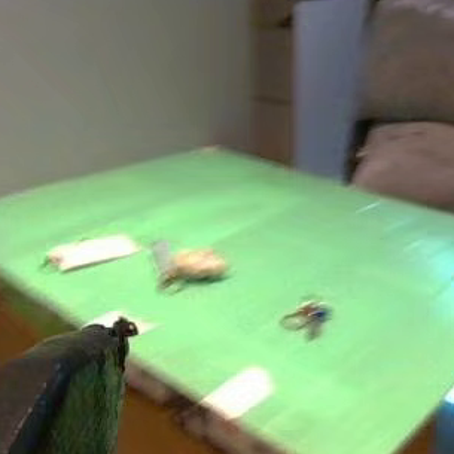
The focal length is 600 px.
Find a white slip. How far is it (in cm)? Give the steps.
Pixel: (93, 253)
Edges: (47, 262), (133, 240)
Size in the image = √((133 − 47)² + (262 − 240)²) = 89 px
Physical size ≈ 9.5 cm
Distance from the camera = focal length × physical size ÷ size in the image = 600 × 9.5 ÷ 89 = 64.0 cm
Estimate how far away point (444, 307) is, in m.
0.549
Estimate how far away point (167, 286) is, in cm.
57.9
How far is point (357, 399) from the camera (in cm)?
44.3
